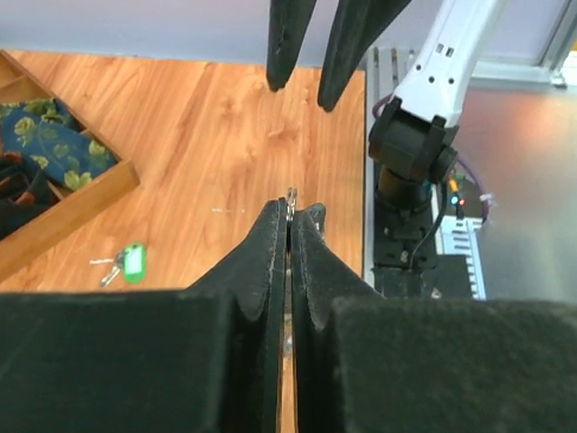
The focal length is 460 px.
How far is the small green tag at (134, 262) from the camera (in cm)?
51.9
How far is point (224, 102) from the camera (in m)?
0.702
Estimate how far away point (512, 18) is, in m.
0.711
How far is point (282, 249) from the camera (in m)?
0.104
